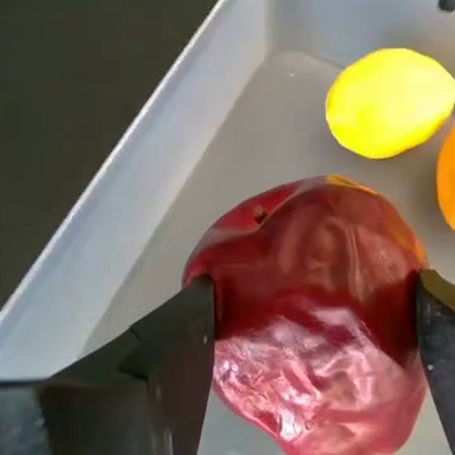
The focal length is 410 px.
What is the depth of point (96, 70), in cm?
24.7
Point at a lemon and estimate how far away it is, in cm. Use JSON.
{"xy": [392, 95], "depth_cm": 18.7}
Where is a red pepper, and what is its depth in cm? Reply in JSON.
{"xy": [310, 254], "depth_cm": 9.3}
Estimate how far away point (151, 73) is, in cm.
24.7
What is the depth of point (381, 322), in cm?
9.0
